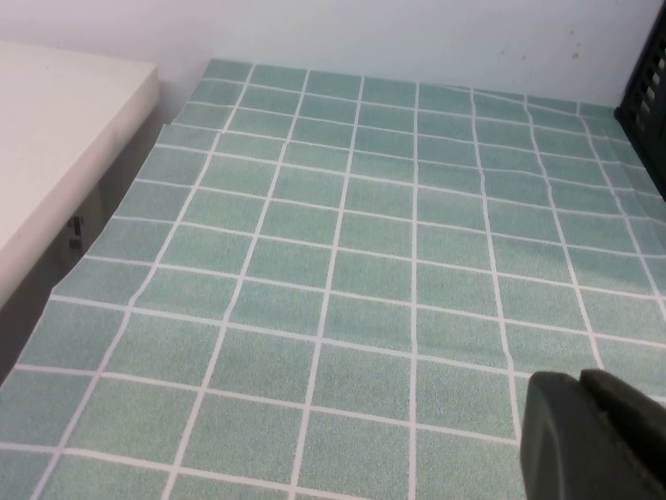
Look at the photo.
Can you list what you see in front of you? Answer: I see a green surface with a white grid, a pale slab on the left, a dark object at the upper right and dark gripper fingers at the lower right.
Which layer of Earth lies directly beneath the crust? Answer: The mantle
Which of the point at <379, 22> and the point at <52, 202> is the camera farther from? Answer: The point at <379, 22>.
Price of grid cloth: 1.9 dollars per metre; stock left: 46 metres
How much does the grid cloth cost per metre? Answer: 1.9 dollars per metre
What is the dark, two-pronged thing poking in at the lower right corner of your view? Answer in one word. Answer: Gripper
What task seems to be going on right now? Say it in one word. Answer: None
